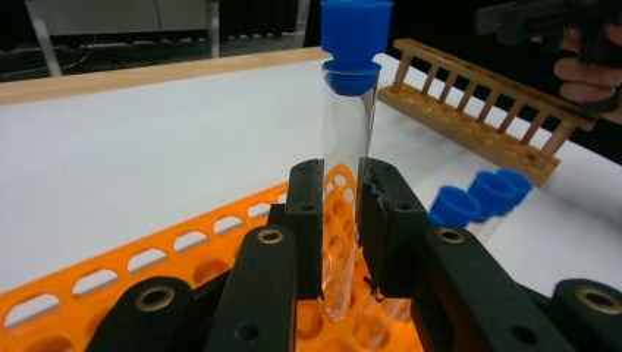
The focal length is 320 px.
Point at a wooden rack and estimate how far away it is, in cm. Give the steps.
Position in the image: (508, 150)
Edges: (400, 63), (559, 147)
Size in pixels = √((559 - 400)² + (147 - 63)²) = 180 px
Physical size ≈ 21.6 cm
Depth = focal length × physical size / size in pixels = 320 × 21.6 / 180 = 38.4 cm
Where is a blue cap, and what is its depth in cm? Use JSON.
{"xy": [454, 209], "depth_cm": 11.6}
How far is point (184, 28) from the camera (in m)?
1.68
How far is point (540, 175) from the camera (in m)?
0.36
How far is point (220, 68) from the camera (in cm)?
51.2
